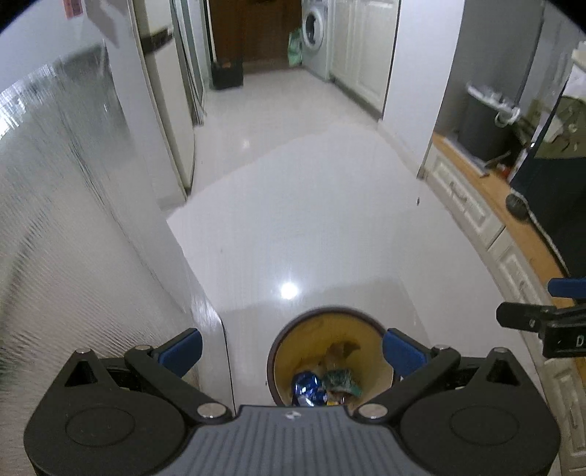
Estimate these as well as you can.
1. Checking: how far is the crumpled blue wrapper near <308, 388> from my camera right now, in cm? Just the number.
60.5
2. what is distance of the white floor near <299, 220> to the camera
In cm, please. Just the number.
101.1
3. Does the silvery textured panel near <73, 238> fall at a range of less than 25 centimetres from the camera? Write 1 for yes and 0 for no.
1
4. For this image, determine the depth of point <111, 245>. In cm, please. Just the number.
20.4
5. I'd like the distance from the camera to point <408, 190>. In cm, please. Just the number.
111.7
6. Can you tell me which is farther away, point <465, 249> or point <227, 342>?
point <465, 249>
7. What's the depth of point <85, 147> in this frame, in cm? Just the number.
16.2
